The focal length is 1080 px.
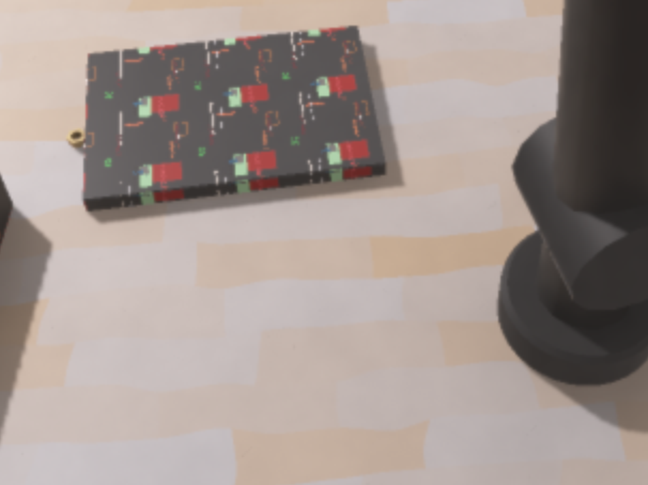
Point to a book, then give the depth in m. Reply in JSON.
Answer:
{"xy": [227, 118], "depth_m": 0.806}

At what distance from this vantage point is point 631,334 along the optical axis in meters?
0.660

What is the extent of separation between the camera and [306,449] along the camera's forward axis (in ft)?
2.189

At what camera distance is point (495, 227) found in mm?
754

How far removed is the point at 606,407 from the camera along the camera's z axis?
67.2 cm

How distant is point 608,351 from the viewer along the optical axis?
65.4cm
